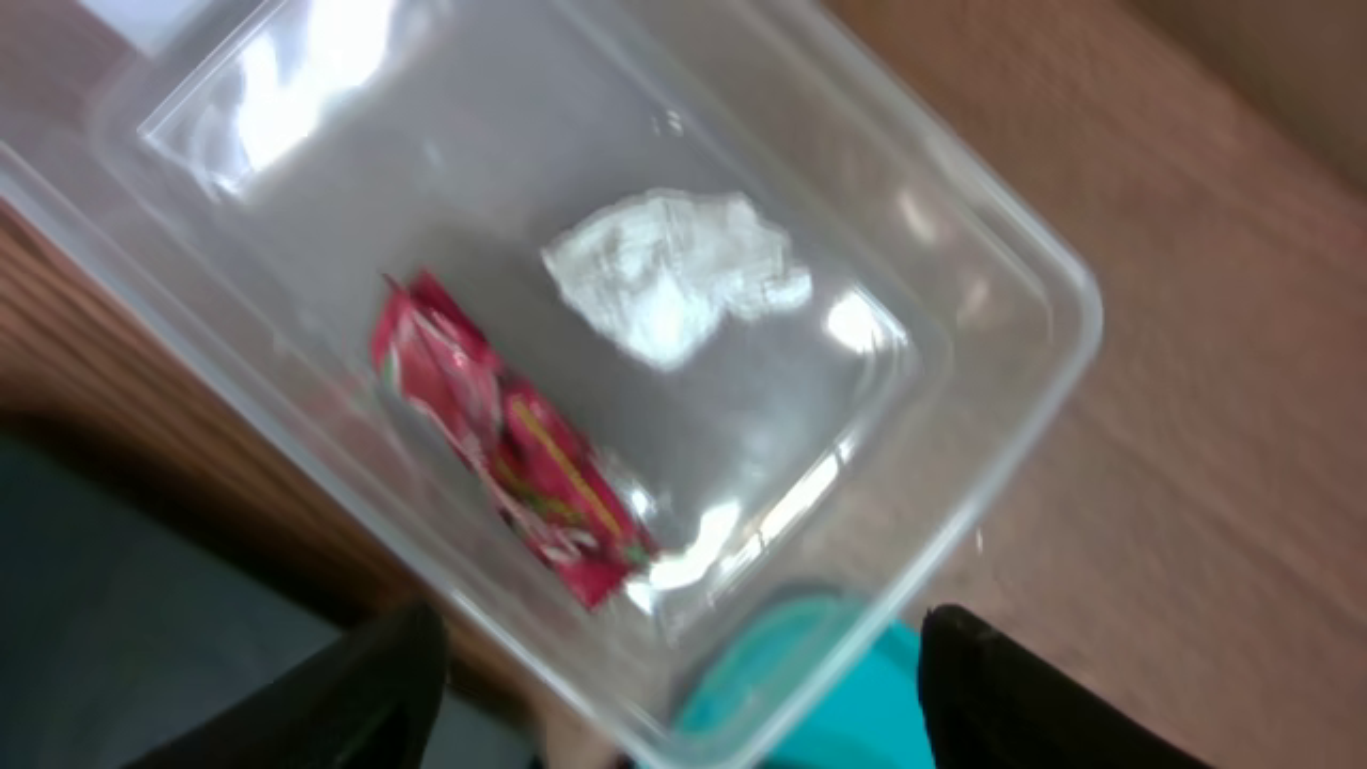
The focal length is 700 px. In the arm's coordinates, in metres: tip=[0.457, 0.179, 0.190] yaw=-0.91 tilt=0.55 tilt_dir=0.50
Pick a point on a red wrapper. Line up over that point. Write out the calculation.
Red wrapper: pixel (539, 492)
Going straight down, the gripper lands at: (635, 507)
Offset right in the picture ≈ -0.034 m
Offset up in the picture ≈ 0.010 m
Picture right, in the arm's axes = (cos(yaw), sin(yaw)) = (cos(-0.91), sin(-0.91)) = (0.614, -0.790)
Picture up, in the arm's axes = (-sin(yaw), cos(yaw)) = (0.790, 0.614)
Move = offset right × picture right + offset up × picture up = -0.034 × (0.614, -0.790) + 0.010 × (0.790, 0.614) = (-0.013, 0.033) m
Goal = tip + move = (0.457, 0.179) + (-0.013, 0.033) = (0.444, 0.212) m
Distance to move = √((-0.013)² + 0.033²) = 0.035 m
Already lined up (within 0.02 m)? 0.035 ≥ 0.02, so no
